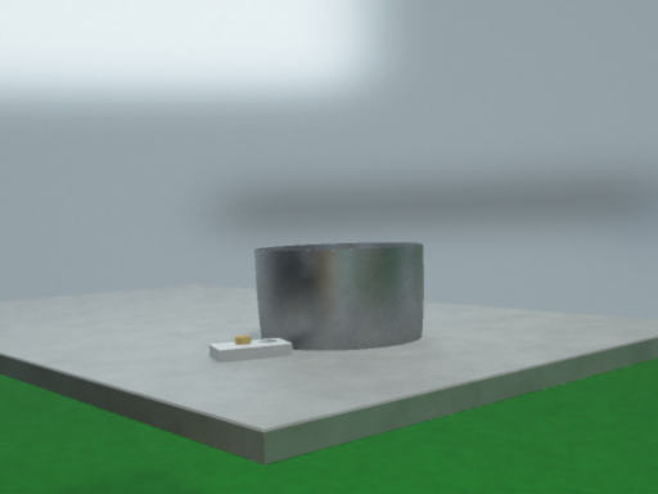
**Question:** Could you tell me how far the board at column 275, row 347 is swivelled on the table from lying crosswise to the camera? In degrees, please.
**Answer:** 21

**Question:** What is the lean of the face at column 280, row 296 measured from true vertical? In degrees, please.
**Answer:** 2

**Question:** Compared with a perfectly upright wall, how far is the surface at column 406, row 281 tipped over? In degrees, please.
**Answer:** 1

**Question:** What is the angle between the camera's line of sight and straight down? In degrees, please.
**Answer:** 88

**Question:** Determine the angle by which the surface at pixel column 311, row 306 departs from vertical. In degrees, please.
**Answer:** 3

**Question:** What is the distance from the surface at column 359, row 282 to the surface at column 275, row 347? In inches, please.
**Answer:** 5

